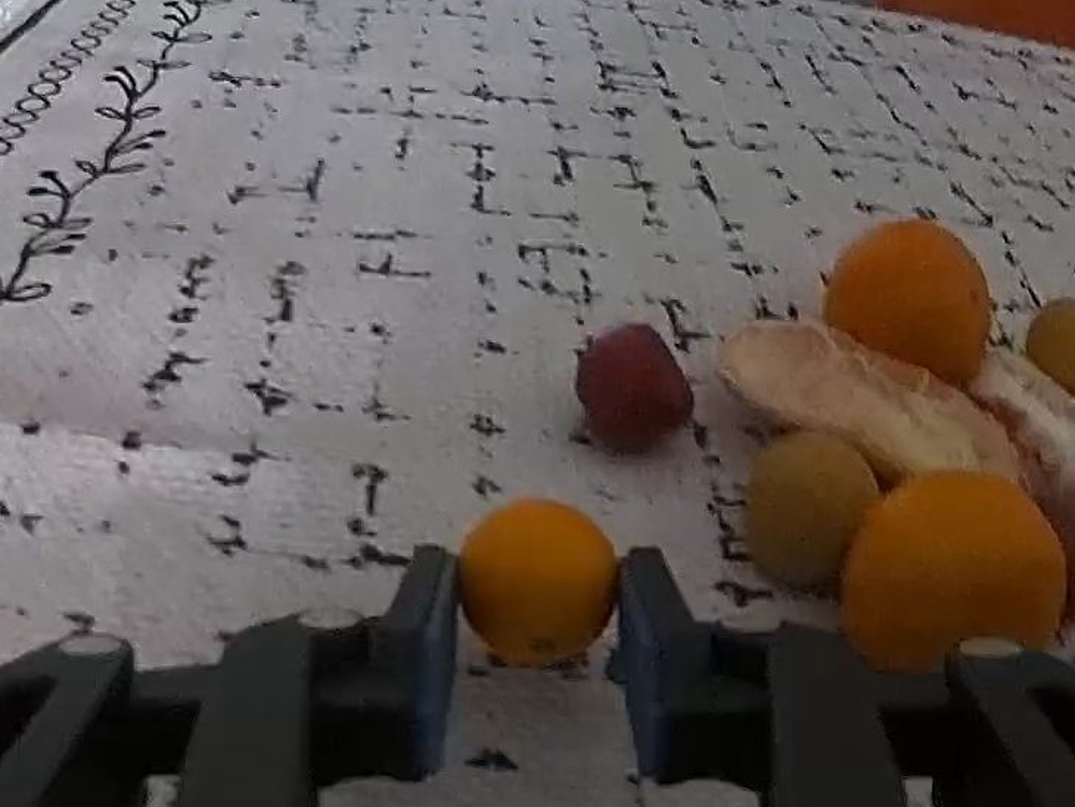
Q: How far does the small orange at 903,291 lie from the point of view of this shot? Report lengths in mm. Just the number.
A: 231
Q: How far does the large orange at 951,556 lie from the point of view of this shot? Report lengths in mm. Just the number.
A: 163
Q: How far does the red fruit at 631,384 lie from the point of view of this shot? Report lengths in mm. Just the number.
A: 213
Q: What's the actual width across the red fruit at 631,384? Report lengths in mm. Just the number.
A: 20
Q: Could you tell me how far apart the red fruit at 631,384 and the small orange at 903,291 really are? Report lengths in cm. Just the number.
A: 6.6
